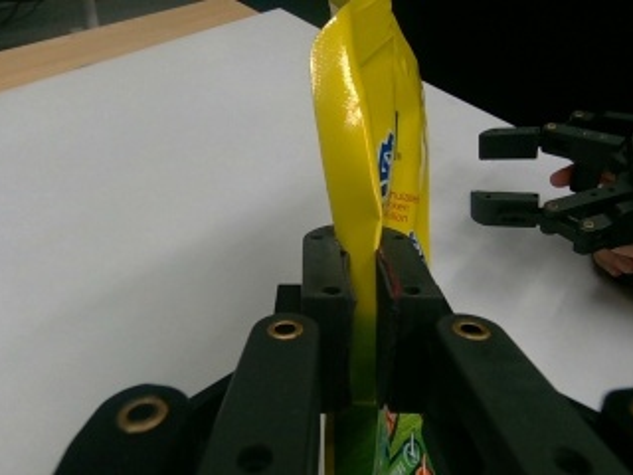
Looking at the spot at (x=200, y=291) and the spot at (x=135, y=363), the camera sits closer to the spot at (x=135, y=363).
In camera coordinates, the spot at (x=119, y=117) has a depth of 33.4 centimeters.
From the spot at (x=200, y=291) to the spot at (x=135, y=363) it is 5.2 centimeters.
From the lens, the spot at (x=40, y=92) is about 33.6 centimeters away.
